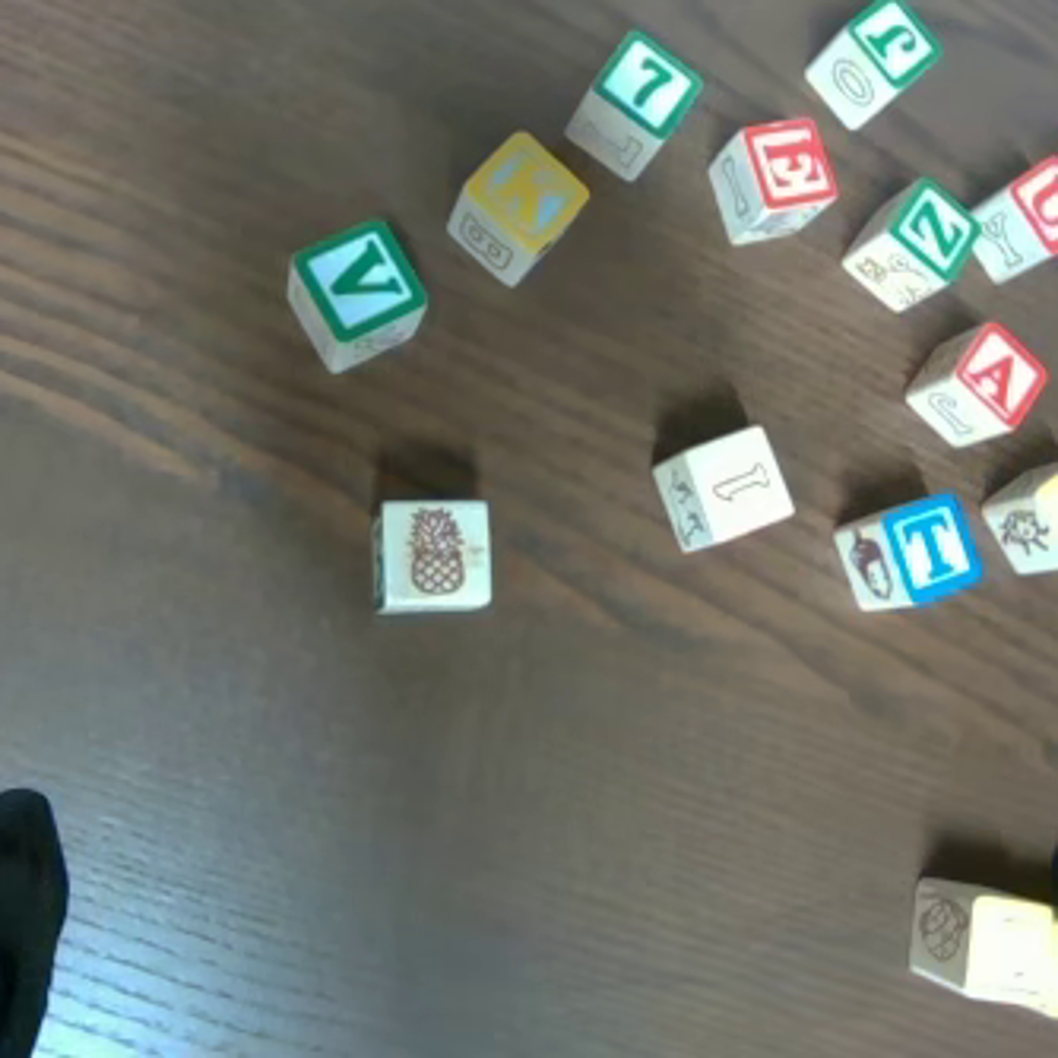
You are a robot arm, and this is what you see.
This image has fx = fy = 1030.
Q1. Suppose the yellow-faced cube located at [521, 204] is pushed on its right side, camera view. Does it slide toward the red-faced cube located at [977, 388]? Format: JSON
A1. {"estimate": "no"}

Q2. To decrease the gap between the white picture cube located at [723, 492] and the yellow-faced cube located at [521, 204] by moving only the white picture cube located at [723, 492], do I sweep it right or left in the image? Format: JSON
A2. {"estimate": "left"}

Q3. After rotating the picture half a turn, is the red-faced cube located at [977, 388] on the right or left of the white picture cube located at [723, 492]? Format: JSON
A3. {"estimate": "left"}

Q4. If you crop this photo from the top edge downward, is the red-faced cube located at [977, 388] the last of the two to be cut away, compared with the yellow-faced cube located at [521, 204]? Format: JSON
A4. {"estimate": "yes"}

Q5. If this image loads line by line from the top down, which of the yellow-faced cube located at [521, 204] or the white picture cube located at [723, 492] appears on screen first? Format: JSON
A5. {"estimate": "the yellow-faced cube"}

